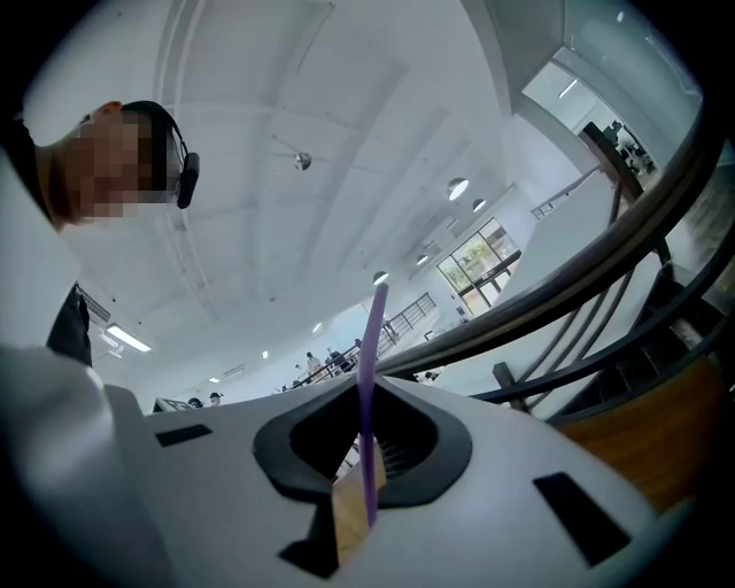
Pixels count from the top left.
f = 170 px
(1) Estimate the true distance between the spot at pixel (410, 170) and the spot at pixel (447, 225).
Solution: roughly 10.2 feet
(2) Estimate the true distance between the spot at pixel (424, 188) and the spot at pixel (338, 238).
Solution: roughly 9.3 feet
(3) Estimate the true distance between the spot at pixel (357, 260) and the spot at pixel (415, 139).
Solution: roughly 12.9 feet
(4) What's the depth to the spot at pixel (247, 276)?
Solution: Depth: 12.0 feet.
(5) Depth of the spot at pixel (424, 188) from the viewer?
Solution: It's roughly 14.3 feet from the lens.
